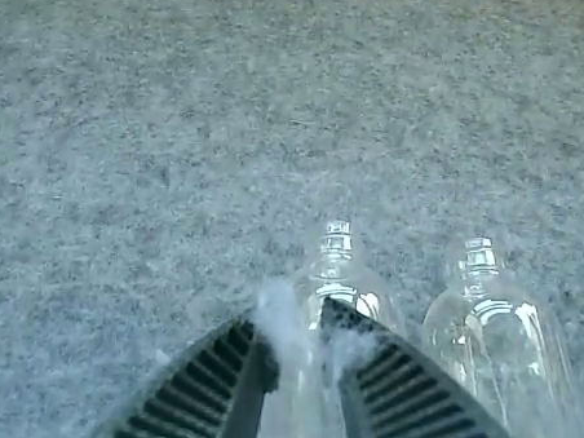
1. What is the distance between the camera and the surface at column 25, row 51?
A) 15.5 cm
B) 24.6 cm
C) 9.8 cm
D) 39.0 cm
B)
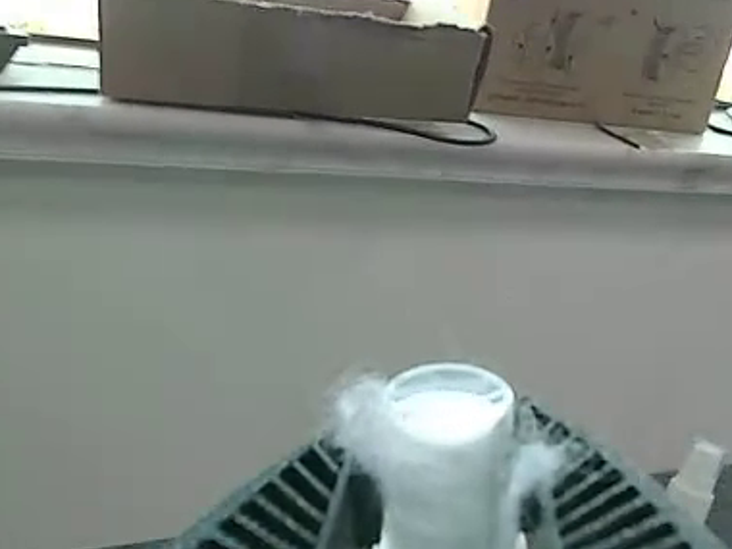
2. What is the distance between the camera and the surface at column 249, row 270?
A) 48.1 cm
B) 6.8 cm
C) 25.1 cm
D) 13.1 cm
A)
